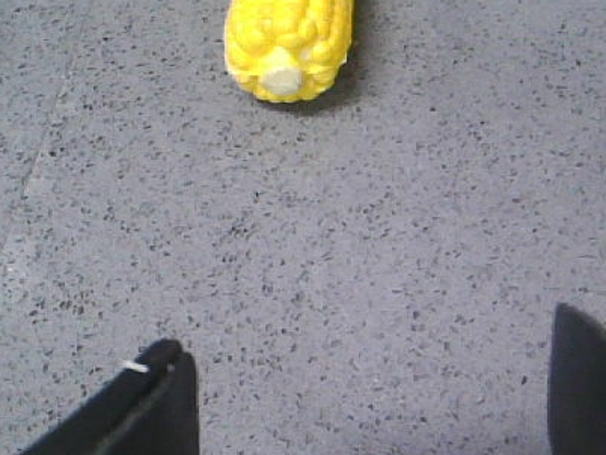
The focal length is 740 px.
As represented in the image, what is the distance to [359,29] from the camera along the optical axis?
0.320m

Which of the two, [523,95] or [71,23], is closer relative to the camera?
[523,95]

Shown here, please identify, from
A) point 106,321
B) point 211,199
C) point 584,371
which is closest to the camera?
point 584,371

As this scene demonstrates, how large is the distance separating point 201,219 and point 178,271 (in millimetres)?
22

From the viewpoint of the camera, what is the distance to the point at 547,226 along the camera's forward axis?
0.266 meters

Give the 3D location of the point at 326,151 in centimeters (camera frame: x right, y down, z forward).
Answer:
(0.9, -3.0, 29.0)

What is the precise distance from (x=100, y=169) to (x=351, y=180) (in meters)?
0.097

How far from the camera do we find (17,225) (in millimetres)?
284

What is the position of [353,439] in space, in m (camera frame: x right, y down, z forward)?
(0.016, 0.066, 0.236)

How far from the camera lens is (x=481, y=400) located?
23.8cm

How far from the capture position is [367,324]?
25.4 centimetres

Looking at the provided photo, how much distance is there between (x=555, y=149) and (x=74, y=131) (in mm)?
190

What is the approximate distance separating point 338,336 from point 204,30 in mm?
153

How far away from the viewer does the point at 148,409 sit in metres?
0.097

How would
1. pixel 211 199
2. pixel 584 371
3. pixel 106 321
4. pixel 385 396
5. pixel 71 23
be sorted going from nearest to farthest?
pixel 584 371 → pixel 385 396 → pixel 106 321 → pixel 211 199 → pixel 71 23

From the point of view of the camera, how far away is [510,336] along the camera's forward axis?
247 millimetres

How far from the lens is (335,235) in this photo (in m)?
0.271

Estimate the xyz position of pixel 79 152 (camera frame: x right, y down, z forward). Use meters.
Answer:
(-0.087, -0.029, 0.298)

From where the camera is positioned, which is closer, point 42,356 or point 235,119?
point 42,356

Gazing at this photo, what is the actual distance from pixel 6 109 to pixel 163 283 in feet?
0.352

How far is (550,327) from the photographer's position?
248mm

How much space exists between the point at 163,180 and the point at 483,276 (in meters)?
0.126

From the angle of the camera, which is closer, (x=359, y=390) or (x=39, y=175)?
(x=359, y=390)
